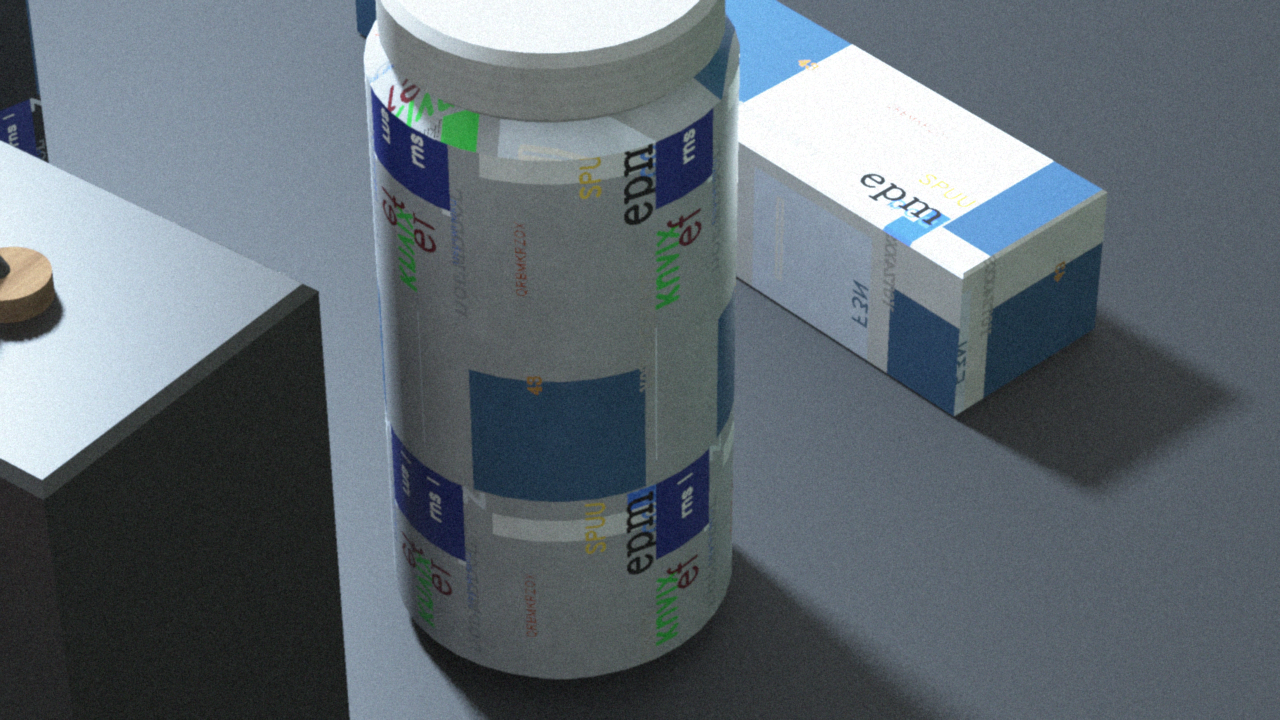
**Give the 3D distance separating the spot at pixel x=883, y=350 and the spot at pixel x=708, y=426. Measure in inches.**
Approx. 4.3 in.

**Please determine whether the spot at pixel x=779, y=261 is closer to the camera than the spot at pixel x=418, y=403.**
No.

**distance from camera to the spot at pixel x=883, y=350? Measure in inches.**
Approx. 32.6 in.

